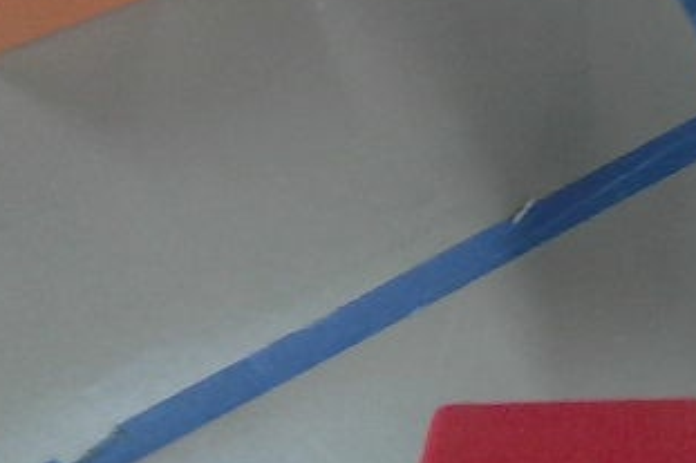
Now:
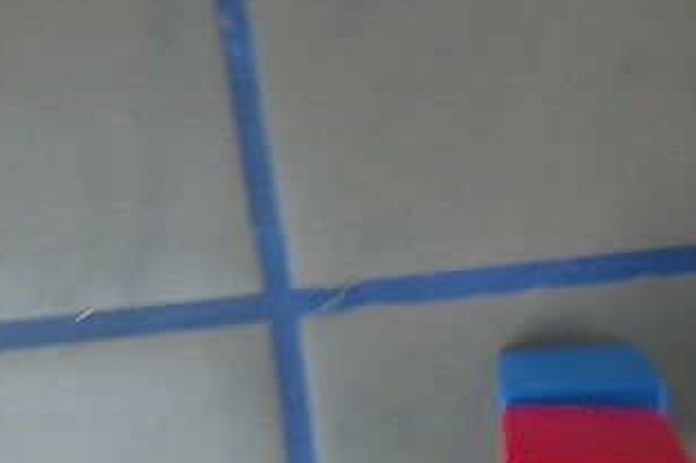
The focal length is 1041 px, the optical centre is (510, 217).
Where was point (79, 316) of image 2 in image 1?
[519, 216]
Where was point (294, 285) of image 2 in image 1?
out of view
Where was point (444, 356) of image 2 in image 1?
out of view
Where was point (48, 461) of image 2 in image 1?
hidden
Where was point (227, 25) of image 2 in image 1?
out of view
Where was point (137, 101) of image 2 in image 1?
out of view
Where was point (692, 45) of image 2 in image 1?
out of view
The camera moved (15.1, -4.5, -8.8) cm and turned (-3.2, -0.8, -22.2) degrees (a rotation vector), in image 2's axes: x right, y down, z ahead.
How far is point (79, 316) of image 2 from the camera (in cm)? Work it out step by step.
Same point in image 1: (519, 216)
Lens distortion: small
With the camera's turn undone = (519, 216) rotated by (3.2, 0.8, 22.2) degrees = (544, 166)
Parallax in x = 544 − 79 = 465 px
Pixels from centre = 544 − 510 = 34 px
Depth = (focal length × move right − pixels from centre × move ahead) ÷ parallax = (1041 × 15.1 − 34 × (-8.8)) ÷ 465 = (15719.1 − (-299.2)) ÷ 465 = 16018.3 ÷ 465 = 34.4 cm
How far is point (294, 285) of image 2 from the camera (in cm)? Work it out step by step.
Same point in image 1: out of view, so can't triangulate
Depth ≈ 34.5 cm
